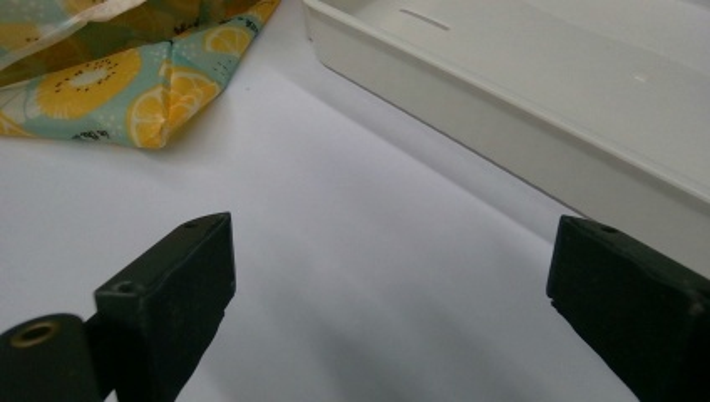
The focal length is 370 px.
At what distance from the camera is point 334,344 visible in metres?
0.13

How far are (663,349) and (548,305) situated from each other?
0.225 ft

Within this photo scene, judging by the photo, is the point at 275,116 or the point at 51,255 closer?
the point at 51,255

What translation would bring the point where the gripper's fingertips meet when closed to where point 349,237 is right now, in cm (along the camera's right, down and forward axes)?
(-1.1, 0.8, 3.4)

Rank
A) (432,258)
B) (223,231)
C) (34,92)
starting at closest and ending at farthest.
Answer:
(223,231) → (432,258) → (34,92)

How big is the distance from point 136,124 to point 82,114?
26 millimetres

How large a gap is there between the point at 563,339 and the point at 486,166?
0.07m

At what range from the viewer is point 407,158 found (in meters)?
0.17

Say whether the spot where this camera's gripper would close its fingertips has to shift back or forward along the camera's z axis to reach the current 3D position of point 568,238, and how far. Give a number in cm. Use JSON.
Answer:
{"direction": "back", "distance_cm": 2.4}

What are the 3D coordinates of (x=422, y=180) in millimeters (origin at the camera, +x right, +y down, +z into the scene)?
(30, -9, 161)

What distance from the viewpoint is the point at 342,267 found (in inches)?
5.51

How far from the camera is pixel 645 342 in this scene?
6.9cm

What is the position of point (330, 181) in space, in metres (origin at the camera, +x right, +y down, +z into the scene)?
(-0.010, -0.008, 0.161)

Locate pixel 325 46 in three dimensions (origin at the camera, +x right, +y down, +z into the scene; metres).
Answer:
(-0.015, -0.079, 0.185)

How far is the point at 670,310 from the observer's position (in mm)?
64

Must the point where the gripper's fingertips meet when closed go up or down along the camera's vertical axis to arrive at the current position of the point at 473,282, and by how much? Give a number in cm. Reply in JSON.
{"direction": "down", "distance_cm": 2.4}

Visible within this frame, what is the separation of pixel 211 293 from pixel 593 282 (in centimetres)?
8.2

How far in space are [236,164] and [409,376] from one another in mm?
113

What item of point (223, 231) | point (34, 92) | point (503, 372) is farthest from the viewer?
point (34, 92)

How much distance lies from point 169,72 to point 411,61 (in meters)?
0.11

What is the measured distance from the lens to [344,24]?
162 millimetres

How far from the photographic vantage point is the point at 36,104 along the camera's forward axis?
0.525 ft

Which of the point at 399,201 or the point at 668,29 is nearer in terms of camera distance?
the point at 399,201

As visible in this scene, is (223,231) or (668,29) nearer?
(223,231)

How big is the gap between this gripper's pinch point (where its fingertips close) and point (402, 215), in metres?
0.04

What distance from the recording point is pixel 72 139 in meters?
0.16

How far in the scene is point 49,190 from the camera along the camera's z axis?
0.16 meters
